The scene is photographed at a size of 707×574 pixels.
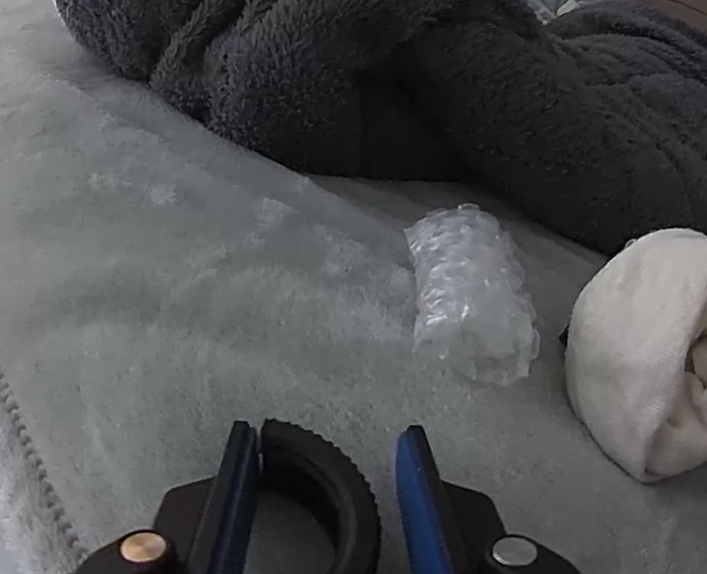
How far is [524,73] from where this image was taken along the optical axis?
0.25 meters

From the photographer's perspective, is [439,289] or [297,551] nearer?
[297,551]

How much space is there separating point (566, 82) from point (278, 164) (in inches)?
6.21

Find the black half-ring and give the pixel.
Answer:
(318,545)

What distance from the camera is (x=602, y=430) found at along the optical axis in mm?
155

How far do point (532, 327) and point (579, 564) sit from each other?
6.7cm

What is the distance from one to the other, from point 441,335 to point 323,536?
0.06m

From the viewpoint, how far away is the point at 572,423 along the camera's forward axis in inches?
6.42

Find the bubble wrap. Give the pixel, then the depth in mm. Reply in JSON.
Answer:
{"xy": [467, 297], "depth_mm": 154}

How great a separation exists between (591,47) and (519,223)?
0.674 ft

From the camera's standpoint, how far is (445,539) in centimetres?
8.3

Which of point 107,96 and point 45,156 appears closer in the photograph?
point 45,156

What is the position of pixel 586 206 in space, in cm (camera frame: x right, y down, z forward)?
(12.8, -4.4, 29.6)

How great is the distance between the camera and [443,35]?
0.797 ft

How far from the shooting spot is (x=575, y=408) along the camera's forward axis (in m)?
0.17

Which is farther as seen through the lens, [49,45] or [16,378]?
[49,45]

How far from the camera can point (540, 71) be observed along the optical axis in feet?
0.85

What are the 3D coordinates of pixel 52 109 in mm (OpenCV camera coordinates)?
(-151, -91, 253)

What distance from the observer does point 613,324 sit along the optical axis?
0.15 metres
